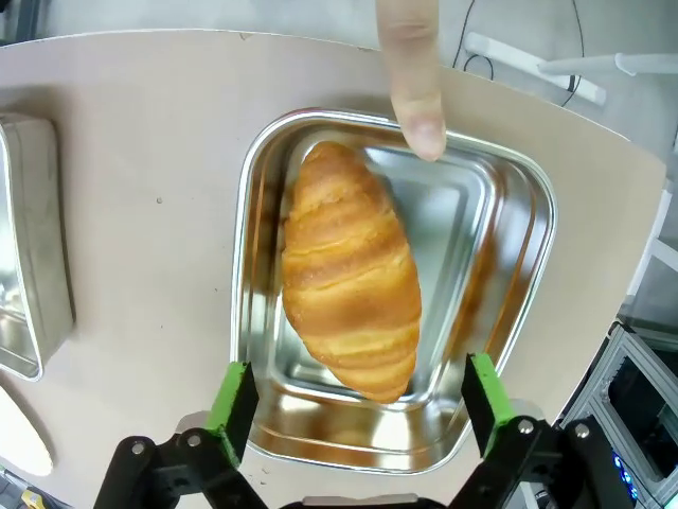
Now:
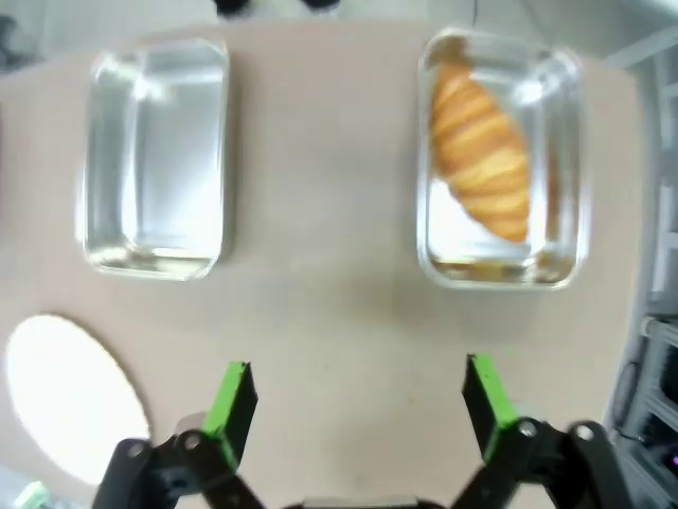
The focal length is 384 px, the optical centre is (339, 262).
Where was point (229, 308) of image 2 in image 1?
[83, 376]
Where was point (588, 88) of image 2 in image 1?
[584, 182]
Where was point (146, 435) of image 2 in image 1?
[42, 450]
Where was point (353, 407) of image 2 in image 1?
hidden
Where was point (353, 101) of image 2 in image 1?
[186, 175]
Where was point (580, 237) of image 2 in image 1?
[464, 434]
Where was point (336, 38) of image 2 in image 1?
[170, 68]
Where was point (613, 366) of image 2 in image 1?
hidden
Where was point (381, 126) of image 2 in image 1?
[222, 218]
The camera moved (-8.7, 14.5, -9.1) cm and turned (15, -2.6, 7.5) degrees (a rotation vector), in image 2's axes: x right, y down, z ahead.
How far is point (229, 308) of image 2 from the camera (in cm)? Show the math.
Match in image 1: (83, 376)
Lens distortion: too large to triangulate
Depth ≈ 32.2 cm
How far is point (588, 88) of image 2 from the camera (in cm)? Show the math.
Match in image 1: (584, 182)
Lens distortion: too large to triangulate
Depth ≈ 27.5 cm
